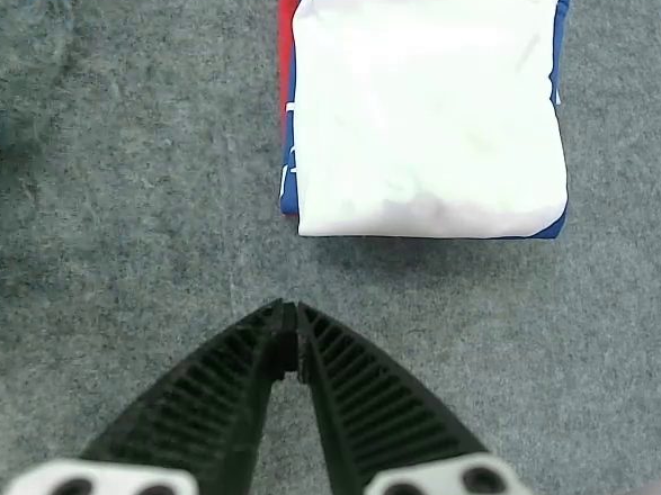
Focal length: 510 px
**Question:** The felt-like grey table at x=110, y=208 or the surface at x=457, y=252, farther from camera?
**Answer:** The surface at x=457, y=252 is further away.

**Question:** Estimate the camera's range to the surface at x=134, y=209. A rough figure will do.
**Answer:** That's 279 mm.

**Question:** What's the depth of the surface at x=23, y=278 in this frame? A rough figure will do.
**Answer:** The depth is 257 mm.

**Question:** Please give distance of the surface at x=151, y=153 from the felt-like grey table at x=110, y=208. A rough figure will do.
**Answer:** 38 mm or so.

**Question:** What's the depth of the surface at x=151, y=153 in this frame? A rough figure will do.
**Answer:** About 286 mm.

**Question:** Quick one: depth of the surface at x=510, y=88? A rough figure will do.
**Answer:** Estimated at 287 mm.

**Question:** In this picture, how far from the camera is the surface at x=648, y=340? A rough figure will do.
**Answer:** I'd say 390 mm.

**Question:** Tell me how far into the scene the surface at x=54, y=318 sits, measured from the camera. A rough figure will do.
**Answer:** It's roughly 259 mm from the lens.

